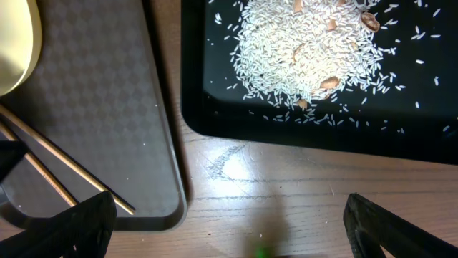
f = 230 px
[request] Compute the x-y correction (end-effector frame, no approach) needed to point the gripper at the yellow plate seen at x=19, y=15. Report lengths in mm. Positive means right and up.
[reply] -220, 78
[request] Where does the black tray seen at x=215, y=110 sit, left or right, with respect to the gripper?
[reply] left
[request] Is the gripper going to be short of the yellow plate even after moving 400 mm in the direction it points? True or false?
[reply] False
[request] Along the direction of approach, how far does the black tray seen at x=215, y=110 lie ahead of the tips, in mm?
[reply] 164
